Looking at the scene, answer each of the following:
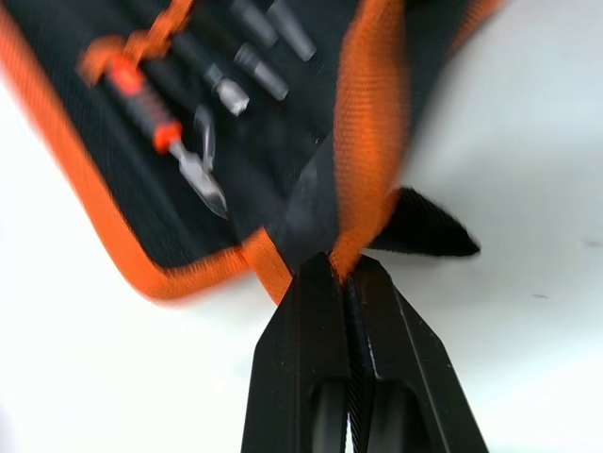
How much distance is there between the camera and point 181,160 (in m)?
0.13

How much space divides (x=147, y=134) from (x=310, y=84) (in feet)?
0.20

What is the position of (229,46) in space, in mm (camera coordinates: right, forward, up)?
(-28, 141, 68)

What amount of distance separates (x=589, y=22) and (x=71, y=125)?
0.549 ft

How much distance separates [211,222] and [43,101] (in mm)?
82

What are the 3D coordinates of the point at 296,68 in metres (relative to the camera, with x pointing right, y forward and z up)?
(-0.002, 0.131, 0.056)

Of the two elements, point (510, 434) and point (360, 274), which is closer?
point (360, 274)

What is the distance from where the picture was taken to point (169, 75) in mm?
144

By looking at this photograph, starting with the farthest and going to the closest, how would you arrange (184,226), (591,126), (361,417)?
(184,226) > (591,126) > (361,417)

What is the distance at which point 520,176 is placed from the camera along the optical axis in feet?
0.34

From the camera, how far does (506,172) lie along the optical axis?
0.348 feet

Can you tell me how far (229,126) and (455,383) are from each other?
0.376 ft

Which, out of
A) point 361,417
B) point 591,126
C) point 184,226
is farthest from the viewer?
point 184,226

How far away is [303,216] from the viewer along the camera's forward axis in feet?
0.38

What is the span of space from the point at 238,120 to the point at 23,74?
0.09m

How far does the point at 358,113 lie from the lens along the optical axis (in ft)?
0.30

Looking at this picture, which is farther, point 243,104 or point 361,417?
point 243,104

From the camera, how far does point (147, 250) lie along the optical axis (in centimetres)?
12.0

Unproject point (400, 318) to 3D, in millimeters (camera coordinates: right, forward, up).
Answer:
(18, 68, -17)

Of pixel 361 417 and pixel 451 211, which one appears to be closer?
pixel 361 417

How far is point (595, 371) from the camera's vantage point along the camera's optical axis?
9.7 cm

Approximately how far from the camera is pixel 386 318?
0.07 meters

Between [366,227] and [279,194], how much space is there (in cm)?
4.6
